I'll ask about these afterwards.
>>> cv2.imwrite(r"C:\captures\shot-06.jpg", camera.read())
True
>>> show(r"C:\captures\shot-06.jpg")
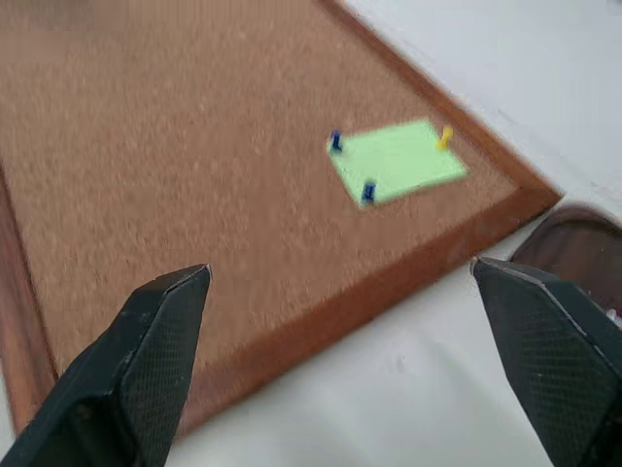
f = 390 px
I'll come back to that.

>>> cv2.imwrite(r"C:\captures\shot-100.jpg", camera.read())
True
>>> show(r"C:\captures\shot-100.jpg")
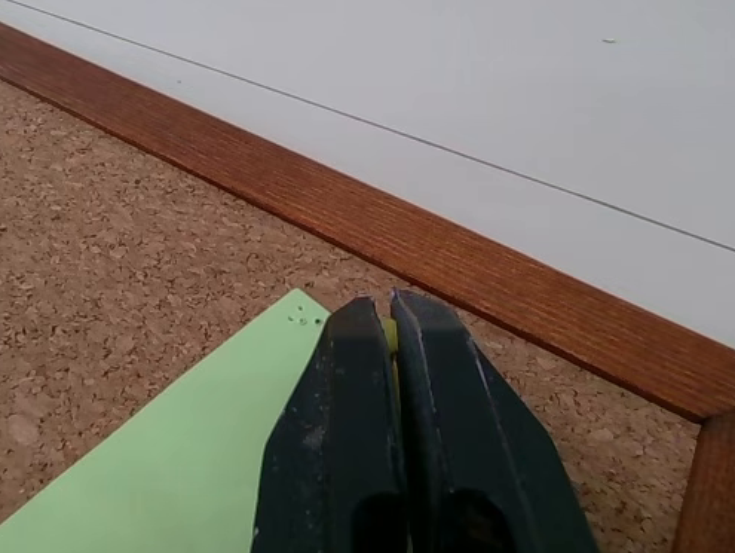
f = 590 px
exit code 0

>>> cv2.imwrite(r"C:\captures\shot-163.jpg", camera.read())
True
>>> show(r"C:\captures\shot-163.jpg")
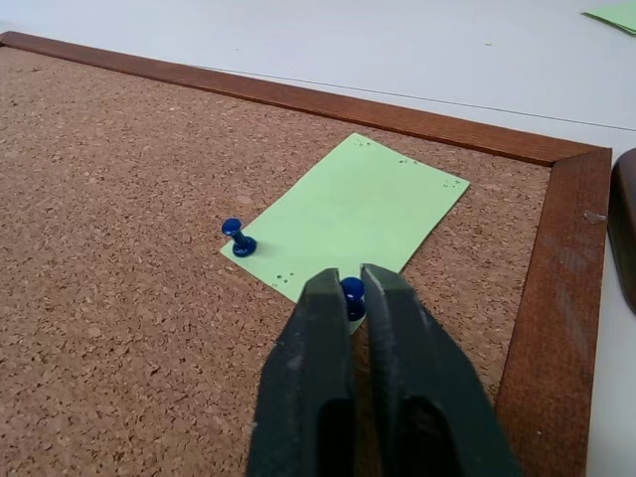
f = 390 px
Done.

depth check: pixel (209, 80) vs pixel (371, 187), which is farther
pixel (209, 80)
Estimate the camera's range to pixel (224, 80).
214 mm
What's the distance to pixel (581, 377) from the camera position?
92 mm
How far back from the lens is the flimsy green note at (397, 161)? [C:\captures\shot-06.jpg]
236 mm
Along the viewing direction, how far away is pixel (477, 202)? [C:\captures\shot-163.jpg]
138 mm
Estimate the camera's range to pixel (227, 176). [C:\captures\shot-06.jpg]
222 mm
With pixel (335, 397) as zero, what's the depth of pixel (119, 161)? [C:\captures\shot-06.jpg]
54 mm
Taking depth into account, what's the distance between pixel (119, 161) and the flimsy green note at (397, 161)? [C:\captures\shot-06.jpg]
167 mm
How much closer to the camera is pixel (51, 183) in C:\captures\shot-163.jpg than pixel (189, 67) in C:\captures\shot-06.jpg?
107 mm
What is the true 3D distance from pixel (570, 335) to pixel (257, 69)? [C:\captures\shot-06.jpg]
260 mm
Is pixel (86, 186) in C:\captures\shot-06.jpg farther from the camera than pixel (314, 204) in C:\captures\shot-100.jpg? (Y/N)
Y
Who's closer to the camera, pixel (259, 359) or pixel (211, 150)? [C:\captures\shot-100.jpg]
pixel (259, 359)
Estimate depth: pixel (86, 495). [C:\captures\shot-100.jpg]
91 mm
